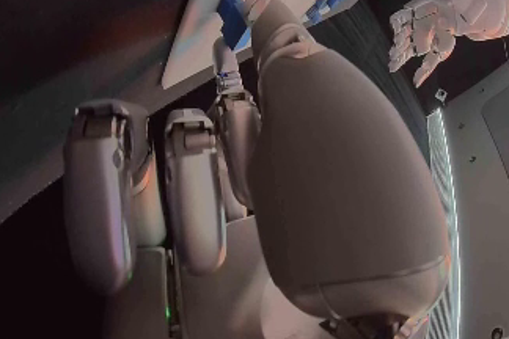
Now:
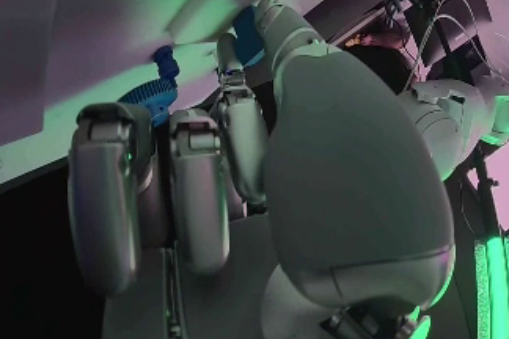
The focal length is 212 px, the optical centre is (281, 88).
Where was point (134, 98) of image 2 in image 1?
out of view
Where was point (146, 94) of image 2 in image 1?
out of view
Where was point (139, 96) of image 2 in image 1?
out of view
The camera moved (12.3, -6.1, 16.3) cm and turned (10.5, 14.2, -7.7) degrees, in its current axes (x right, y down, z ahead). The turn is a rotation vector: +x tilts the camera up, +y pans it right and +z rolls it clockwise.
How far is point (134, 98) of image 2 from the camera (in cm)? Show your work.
In image 1: out of view, so can't triangulate
Depth ≈ 13.7 cm
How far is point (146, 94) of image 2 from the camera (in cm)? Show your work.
In image 1: out of view, so can't triangulate
Depth ≈ 14.4 cm
